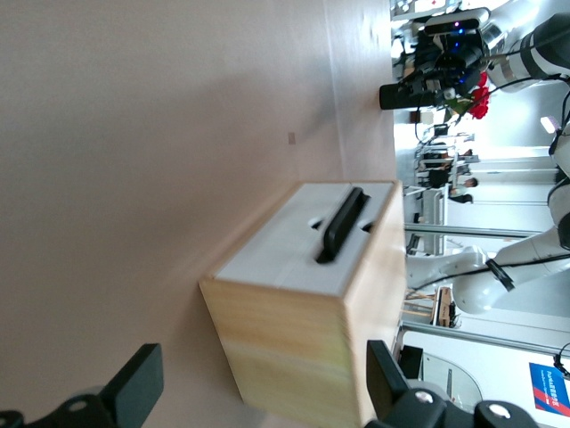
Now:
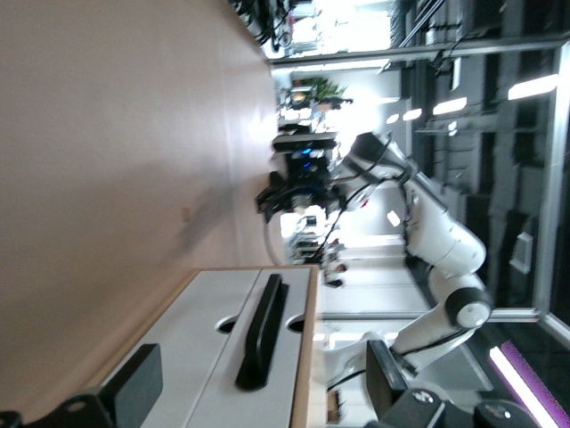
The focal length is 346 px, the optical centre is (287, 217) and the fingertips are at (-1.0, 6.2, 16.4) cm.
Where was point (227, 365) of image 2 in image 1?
[312, 248]
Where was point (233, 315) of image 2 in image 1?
[322, 216]
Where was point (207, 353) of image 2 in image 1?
[301, 240]
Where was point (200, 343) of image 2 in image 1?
[297, 234]
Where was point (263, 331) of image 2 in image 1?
[337, 228]
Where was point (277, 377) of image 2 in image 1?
[343, 258]
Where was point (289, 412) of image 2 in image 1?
[343, 277]
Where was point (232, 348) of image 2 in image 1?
[317, 238]
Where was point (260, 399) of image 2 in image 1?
[329, 269]
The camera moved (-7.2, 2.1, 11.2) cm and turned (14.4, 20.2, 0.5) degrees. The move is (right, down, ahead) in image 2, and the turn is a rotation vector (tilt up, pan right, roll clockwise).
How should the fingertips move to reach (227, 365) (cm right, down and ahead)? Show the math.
Same point in image 1: (312, 248)
Lens distortion: small
With the camera's turn undone = (312, 248) rotated by (-14.4, -20.2, -0.5) degrees = (185, 344)
Parallax in x = 185 − 227 = -42 px
Pixels from centre = 185 − 287 = -102 px
Depth = (focal length × move right − pixels from centre × move ahead) ÷ parallax = (346 × (-7.2) − (-102) × 11.2) ÷ (-42) = (-2491.2 − (-1142.4)) ÷ (-42) = -1348.8 ÷ (-42) = 32.1 cm
Right of the camera = (x − centre x) × depth ÷ focal length = (227 − 287) × 32.1 ÷ 346 = -5.6 cm
Down from the camera = (y − centre y) × depth ÷ focal length = (365 − 217) × 32.1 ÷ 346 = 13.7 cm
From the fingertips = (right, down, depth) − fingertips = (-5.6, 13.7, 32.1) − (-1.0, 6.2, 16.4) = (-4.6, 7.5, 15.7) cm
If I closed now, would that point be between the fingertips? no
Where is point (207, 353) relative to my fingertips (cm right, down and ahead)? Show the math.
Same point in image 1: (301, 240)
Lens distortion: small
With the camera's turn undone = (301, 240) rotated by (-14.4, -20.2, -0.5) degrees = (173, 336)
Parallax in x = 173 − 207 = -34 px
Pixels from centre = 173 − 287 = -114 px
Depth = (focal length × move right − pixels from centre × move ahead) ÷ parallax = (346 × (-7.2) − (-114) × 11.2) ÷ (-34) = (-2491.2 − (-1276.8)) ÷ (-34) = -1214.4 ÷ (-34) = 35.7 cm
Right of the camera = (x − centre x) × depth ÷ focal length = (207 − 287) × 35.7 ÷ 346 = -8.3 cm
Down from the camera = (y − centre y) × depth ÷ focal length = (353 − 217) × 35.7 ÷ 346 = 14.0 cm
From the fingertips = (right, down, depth) − fingertips = (-8.3, 14.0, 35.7) − (-1.0, 6.2, 16.4) = (-7.3, 7.8, 19.3) cm
If I closed now, would that point be between the fingertips? no
